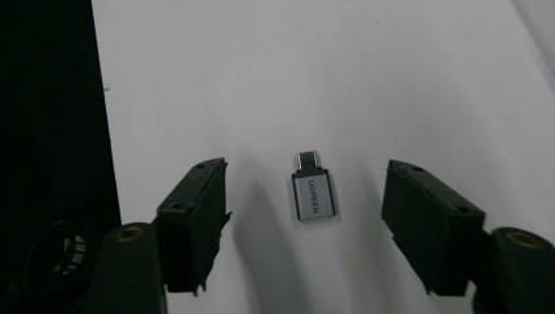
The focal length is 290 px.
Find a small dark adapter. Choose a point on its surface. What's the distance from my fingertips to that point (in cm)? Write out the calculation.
Where the fingertips would meet: pixel (299, 173), depth ~ 11.2 cm
Small dark adapter: pixel (310, 177), depth ~ 11.3 cm
Ahead = object depth - fingertip depth = 11.3 - 11.2 = 0.1 cm
Right of the fingertips ~ 0.5 cm
Down from the fingertips ~ 0.2 cm
Straight-line distance = sqrt(ahead**2 + right**2 + down**2) = sqrt(0.1**2 + 0.5**2 + 0.2**2) = 0.5 cm
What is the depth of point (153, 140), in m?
0.126
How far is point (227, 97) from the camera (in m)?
0.128
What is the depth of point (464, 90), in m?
0.120
